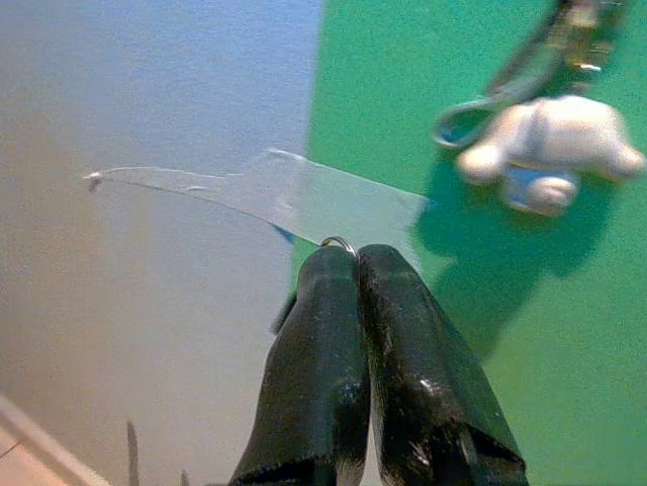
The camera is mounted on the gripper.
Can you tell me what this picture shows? Two black gripper fingers are in front of a green and greyish surface, with a piece of clear tape or film and a pale figure-shaped charm on a strap nearby.
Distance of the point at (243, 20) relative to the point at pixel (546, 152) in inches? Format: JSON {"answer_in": 5.7}
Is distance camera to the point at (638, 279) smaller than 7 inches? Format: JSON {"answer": true}
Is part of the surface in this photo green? Yes, part of it is green.
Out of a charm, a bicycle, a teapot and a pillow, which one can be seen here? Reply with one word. Charm
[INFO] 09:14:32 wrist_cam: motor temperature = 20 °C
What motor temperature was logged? The logged motor temperature was 20 °C.
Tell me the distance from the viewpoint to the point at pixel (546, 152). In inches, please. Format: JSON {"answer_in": 4.6}
